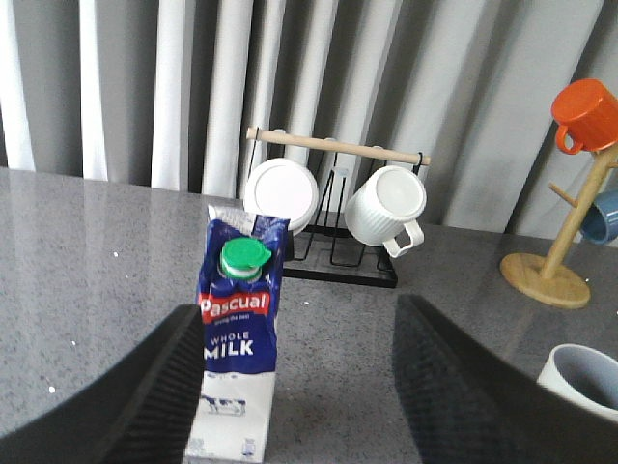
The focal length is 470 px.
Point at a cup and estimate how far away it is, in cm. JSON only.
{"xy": [384, 208], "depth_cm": 57.6}
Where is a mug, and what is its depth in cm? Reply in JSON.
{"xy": [600, 224], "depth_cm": 71.2}
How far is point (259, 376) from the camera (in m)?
0.354
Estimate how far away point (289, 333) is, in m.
0.549
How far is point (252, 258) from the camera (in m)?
0.328
